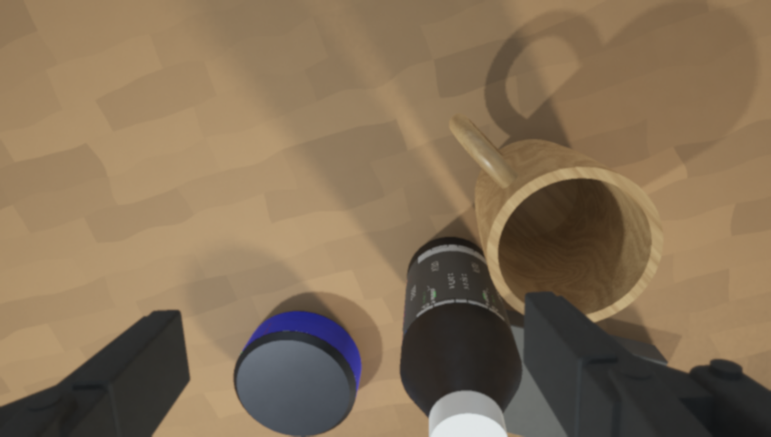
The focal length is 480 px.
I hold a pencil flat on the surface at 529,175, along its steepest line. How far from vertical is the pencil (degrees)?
approximately 0°

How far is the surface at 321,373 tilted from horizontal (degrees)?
approximately 0°

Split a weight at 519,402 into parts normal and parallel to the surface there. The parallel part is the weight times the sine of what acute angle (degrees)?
approximately 0°

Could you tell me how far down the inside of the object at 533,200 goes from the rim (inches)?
approximately 4 inches

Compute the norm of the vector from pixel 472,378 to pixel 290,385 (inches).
approximately 6 inches

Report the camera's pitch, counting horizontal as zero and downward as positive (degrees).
approximately 71°

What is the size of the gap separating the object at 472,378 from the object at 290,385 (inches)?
approximately 2 inches

